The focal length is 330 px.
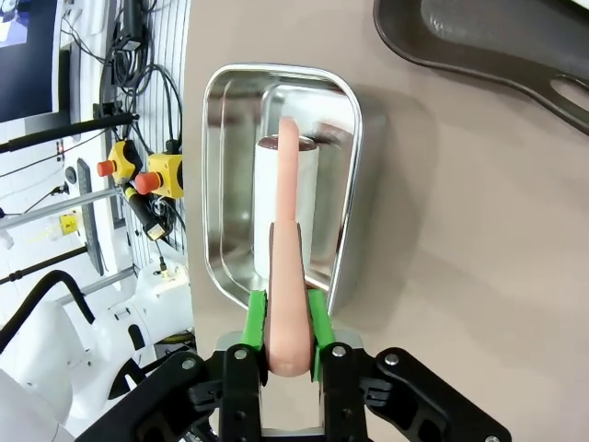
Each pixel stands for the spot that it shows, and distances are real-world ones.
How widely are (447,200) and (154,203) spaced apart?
64.2cm

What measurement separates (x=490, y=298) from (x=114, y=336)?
640 mm

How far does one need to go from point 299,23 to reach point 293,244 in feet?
0.574

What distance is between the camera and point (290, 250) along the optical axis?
0.513 ft

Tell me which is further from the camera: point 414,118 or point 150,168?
point 150,168

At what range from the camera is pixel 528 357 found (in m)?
0.180

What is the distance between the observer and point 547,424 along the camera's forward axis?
0.174m

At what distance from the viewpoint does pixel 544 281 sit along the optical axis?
16.5 cm

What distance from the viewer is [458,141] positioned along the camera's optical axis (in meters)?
0.181

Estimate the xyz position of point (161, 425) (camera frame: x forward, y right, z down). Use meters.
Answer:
(0.081, -0.040, 0.059)

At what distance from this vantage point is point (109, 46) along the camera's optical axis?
678 mm

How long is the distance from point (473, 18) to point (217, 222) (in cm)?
24.2

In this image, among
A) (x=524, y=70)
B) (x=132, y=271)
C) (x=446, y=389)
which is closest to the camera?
(x=446, y=389)

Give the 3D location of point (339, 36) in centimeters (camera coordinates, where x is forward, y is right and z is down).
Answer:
(20.7, 3.1, -13.4)

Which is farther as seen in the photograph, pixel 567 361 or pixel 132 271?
pixel 132 271

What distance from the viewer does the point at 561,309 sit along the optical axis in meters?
0.160

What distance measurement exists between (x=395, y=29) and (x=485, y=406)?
27.7 cm

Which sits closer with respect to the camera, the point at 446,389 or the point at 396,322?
the point at 446,389

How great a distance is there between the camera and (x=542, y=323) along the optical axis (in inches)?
6.71

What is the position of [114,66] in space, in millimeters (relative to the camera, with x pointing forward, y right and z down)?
(682, -450, -400)

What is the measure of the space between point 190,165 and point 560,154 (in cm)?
34.5

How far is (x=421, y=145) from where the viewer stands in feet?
0.645

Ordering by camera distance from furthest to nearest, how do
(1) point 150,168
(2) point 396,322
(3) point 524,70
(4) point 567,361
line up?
(1) point 150,168, (2) point 396,322, (4) point 567,361, (3) point 524,70
